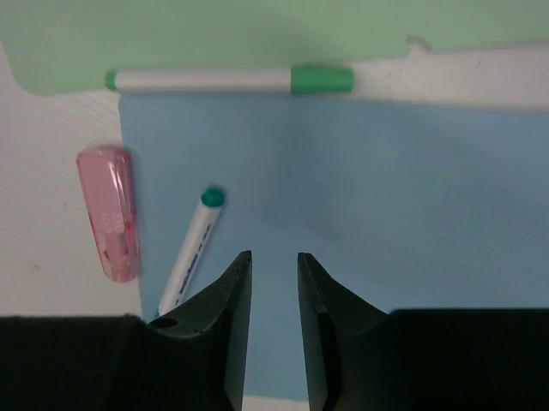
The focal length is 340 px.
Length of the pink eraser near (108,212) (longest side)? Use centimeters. 8.4 centimeters.
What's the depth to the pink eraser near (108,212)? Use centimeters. 19.1 centimeters.
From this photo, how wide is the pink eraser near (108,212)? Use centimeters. 2.6 centimeters.
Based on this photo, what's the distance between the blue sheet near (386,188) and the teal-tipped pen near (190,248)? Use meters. 0.121 meters.
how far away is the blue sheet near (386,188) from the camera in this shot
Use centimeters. 18.8 centimeters.
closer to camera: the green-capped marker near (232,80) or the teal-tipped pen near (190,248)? The green-capped marker.
